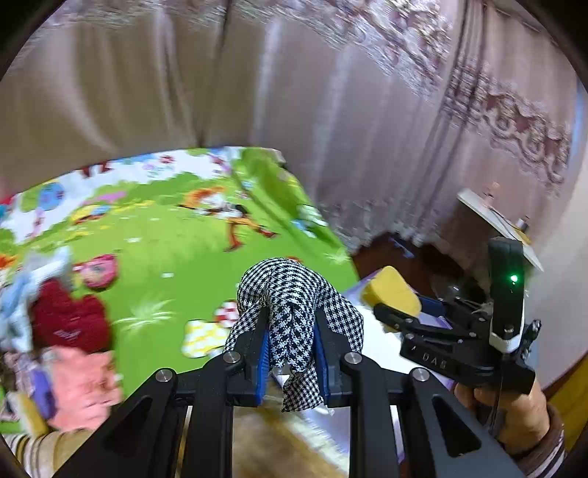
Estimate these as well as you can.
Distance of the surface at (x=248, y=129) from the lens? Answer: About 25.3 in.
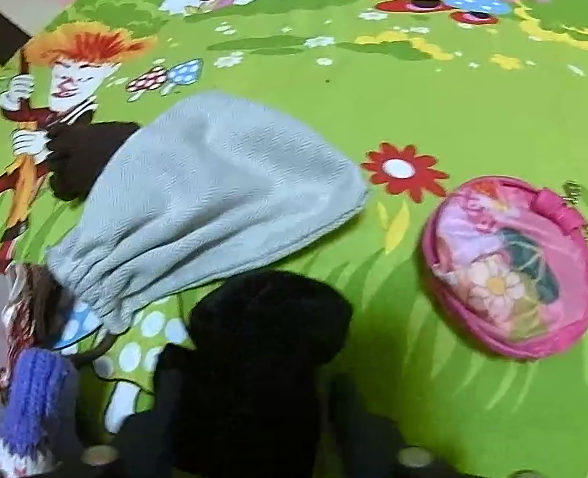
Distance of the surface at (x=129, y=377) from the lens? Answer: About 5.8 in.
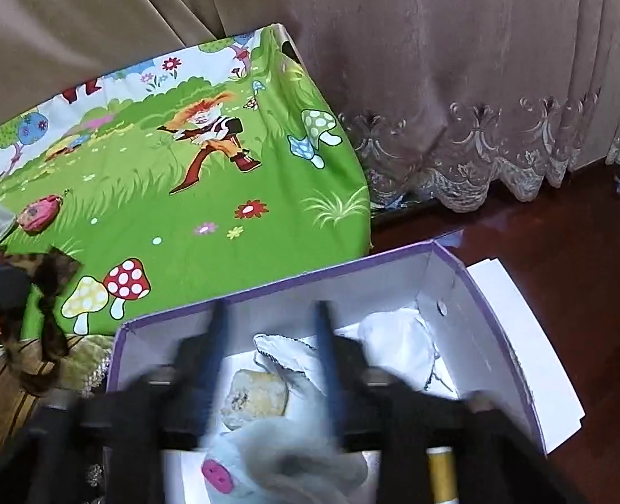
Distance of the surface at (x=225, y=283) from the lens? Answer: About 12.1 in.
